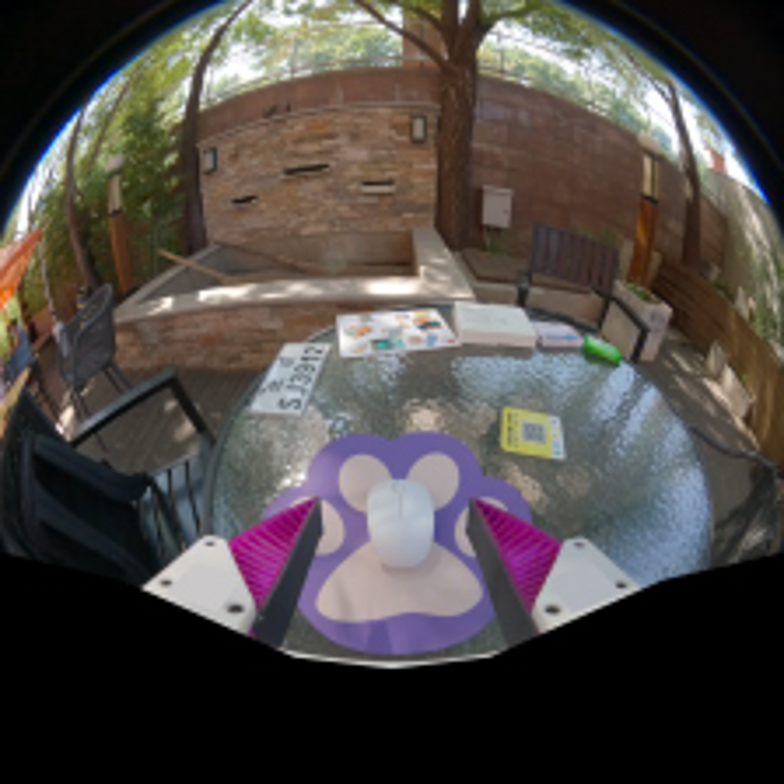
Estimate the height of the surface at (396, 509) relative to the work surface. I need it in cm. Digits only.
5.0
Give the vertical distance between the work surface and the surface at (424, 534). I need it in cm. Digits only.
4.3
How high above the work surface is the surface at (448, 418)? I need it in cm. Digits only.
0.0
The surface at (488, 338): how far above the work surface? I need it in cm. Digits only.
1.6
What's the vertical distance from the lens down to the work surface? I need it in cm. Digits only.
28.5
